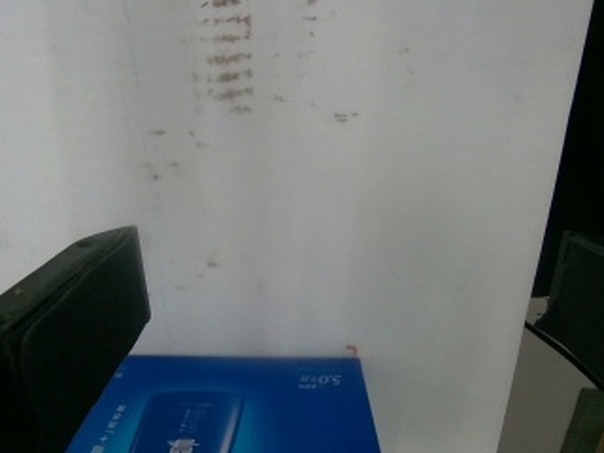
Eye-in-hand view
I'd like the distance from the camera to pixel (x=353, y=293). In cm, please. 32.6 centimetres.
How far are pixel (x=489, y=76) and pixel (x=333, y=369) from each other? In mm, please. 244 millimetres.
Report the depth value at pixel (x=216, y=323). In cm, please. 33.1 centimetres.
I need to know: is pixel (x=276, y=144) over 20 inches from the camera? No.
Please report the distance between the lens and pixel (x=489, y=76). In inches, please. 10.8 inches.
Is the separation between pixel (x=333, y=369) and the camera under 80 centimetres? Yes.
